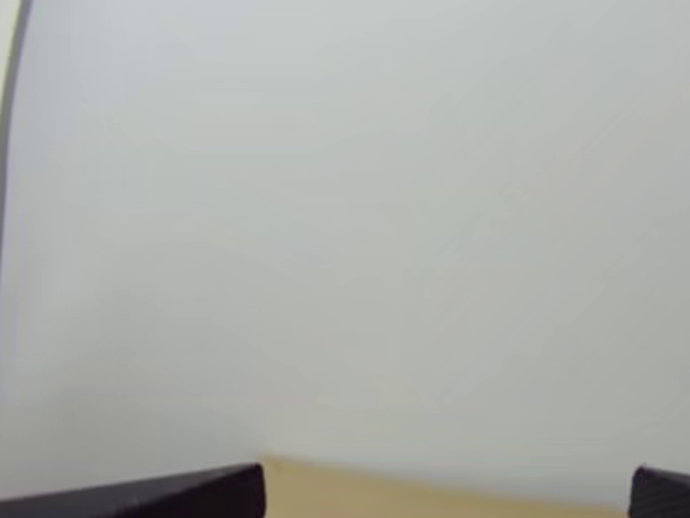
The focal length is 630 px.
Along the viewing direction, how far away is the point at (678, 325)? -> Roughly 50.5 cm from the viewpoint.
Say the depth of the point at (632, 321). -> 51.6 cm from the camera.
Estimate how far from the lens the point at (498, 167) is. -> The camera is 55.1 cm from the point at (498, 167).
